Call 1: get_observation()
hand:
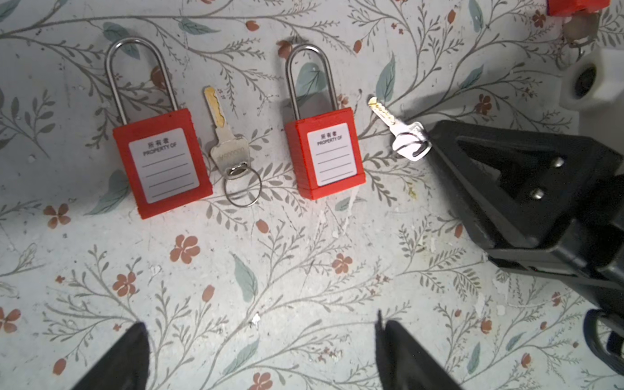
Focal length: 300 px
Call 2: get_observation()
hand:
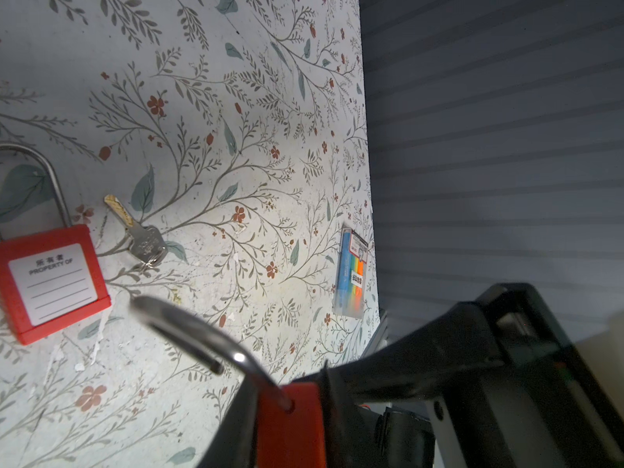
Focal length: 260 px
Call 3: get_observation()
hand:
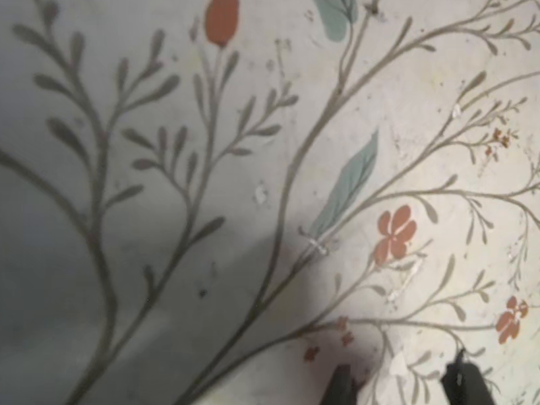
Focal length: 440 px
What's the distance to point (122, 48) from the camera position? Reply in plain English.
It's roughly 8.4cm from the lens.
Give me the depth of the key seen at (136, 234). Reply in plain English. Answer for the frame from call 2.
Looks like 16.7cm.
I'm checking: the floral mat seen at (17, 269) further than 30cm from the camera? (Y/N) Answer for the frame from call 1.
N.
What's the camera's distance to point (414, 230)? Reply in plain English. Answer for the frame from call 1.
Depth: 24.2cm.
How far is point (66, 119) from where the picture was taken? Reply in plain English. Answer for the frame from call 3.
8.4cm.
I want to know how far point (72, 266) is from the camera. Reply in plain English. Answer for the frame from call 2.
It's 12.5cm away.
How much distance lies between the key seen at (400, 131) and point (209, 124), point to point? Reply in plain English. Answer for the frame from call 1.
They're about 13.5cm apart.
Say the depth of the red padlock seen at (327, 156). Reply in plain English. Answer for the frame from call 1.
The depth is 18.4cm.
